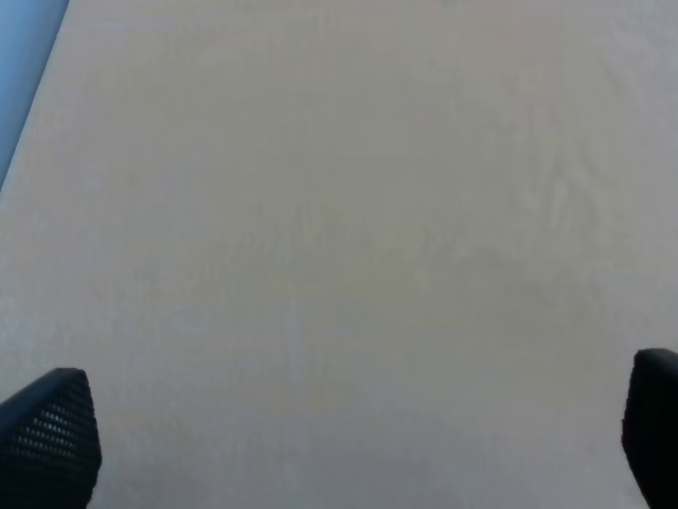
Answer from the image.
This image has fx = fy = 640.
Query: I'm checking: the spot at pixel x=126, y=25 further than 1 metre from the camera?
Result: No.
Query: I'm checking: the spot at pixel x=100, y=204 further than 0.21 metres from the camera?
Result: Yes.
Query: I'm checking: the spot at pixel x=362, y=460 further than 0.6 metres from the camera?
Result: No.
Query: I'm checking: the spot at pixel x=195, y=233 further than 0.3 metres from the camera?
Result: Yes.
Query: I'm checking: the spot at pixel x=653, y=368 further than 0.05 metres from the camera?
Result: Yes.
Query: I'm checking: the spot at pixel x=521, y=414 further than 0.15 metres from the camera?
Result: Yes.
